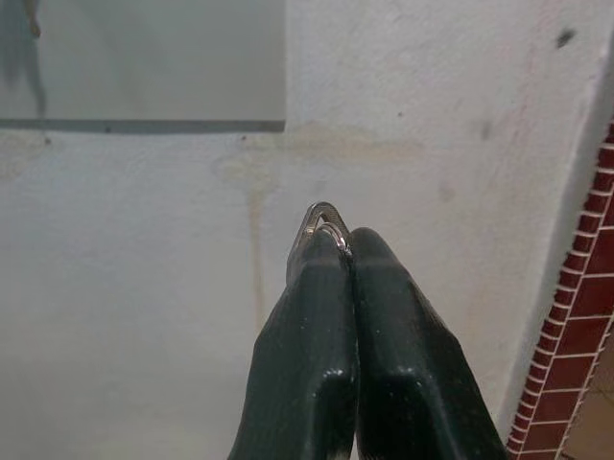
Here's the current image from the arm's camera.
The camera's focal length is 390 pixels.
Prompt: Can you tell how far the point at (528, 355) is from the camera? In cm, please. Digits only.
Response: 44.8

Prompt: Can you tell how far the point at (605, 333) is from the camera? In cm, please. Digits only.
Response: 38.6

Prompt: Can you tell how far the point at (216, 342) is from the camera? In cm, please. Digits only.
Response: 42.2

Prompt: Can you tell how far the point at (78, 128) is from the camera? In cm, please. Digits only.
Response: 32.8

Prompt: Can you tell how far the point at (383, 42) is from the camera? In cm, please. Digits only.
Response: 31.4

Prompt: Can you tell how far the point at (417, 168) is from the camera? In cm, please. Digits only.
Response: 35.7

